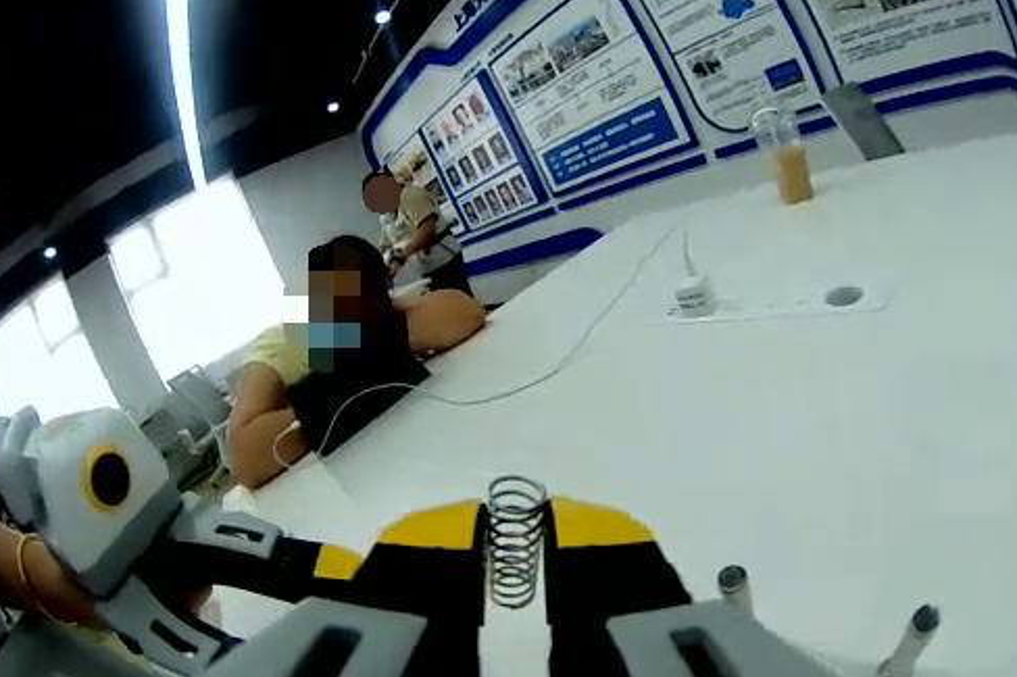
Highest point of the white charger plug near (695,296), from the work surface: 4.0 centimetres
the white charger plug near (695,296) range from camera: 45.1 centimetres
